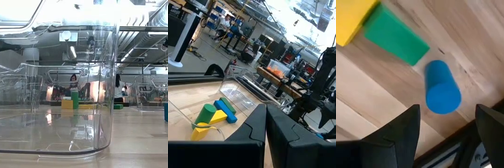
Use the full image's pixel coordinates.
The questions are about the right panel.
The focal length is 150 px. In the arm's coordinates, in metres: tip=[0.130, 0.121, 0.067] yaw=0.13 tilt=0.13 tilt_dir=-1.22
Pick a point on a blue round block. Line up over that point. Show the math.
Blue round block: pixel (442, 88)
Spot straight below the gripper: (446, 94)
Error right in the picture ≈ -0.004 m
Error up in the picture ≈ 0.006 m
Picture right, in the arm's axes = (cos(yaw), sin(yaw)) = (cos(0.13), sin(0.13)) = (0.992, 0.130)
Picture up, in the arm's axes = (-sin(yaw), cos(yaw)) = (-0.130, 0.992)
Move = error right × picture right + error up × picture up = -0.004 × (0.992, 0.130) + 0.006 × (-0.130, 0.992) = (-0.005, 0.005) m
New position = tip + move = (0.130, 0.121) + (-0.005, 0.005) = (0.125, 0.126) m
Distance to move = √((-0.005)² + 0.005²) = 0.007 m
Lined up before moving (within 0.02 m)? 0.007 < 0.02, so yes
